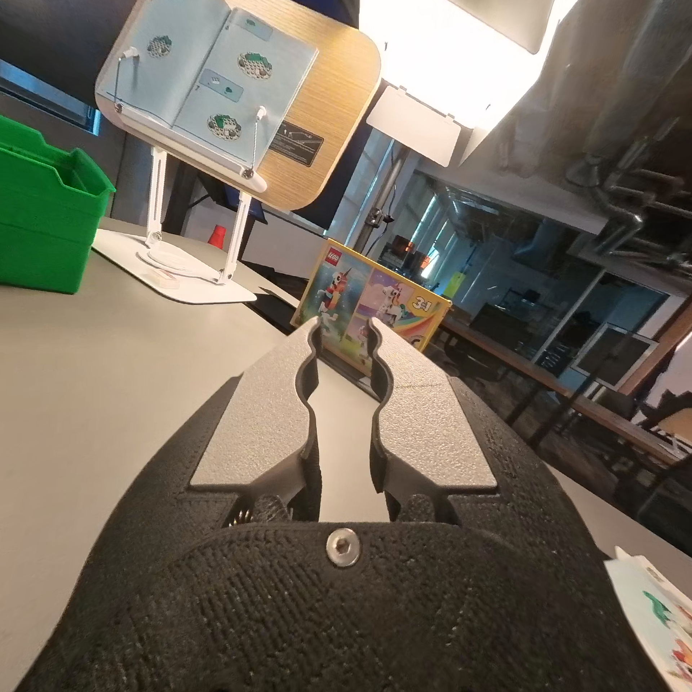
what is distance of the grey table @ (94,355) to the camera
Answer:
roughly 21.1 centimeters
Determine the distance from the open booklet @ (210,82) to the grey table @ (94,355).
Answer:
roughly 37.2 centimeters
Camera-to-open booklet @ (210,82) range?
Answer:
roughly 36.6 centimeters
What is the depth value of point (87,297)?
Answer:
roughly 27.1 centimeters
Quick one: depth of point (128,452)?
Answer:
roughly 15.9 centimeters
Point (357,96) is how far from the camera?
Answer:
roughly 35.5 centimeters
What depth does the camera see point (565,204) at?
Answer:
roughly 397.9 centimeters
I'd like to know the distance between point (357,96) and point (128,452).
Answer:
roughly 43.4 centimeters
